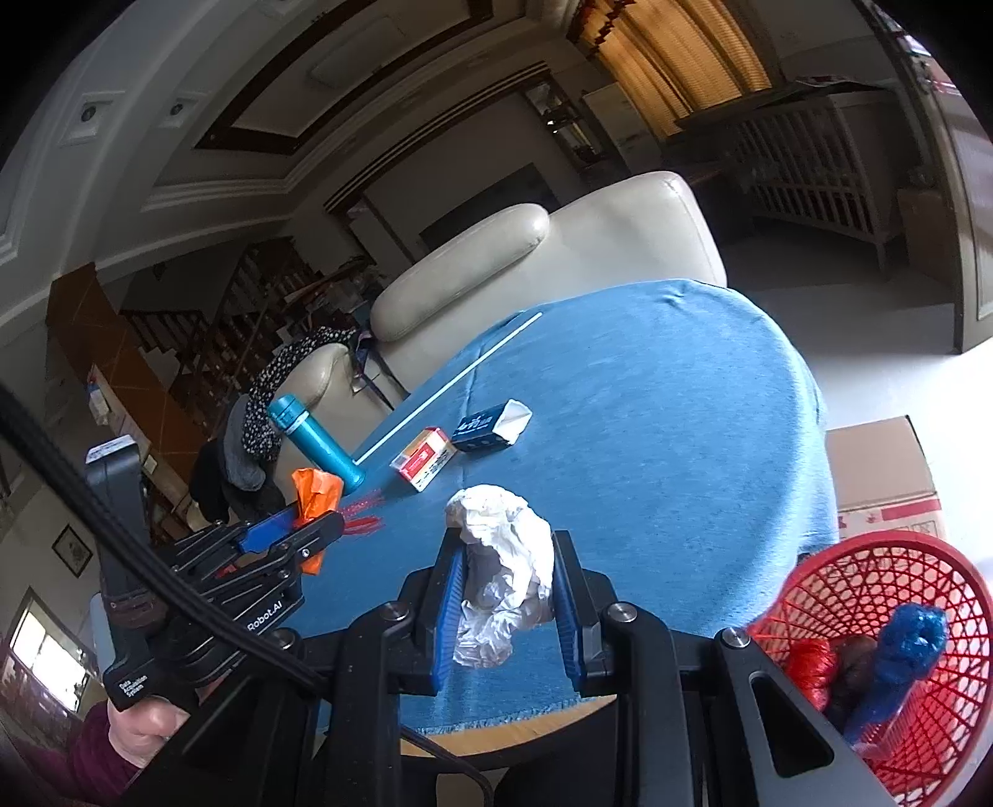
The displacement taking the thin white stick at pixel column 519, row 329 to the blue toothpaste box at pixel column 501, row 424, expressed in the camera's left/right, up/down and forward/back, is 38 millimetres to the left, 227 millimetres down and 368 millimetres back.
To get the blue cloth at pixel column 670, row 444 to the position of the thin white stick at pixel column 519, row 329, move it in camera terms 115 millimetres to the left, 249 millimetres up and 514 millimetres forward.
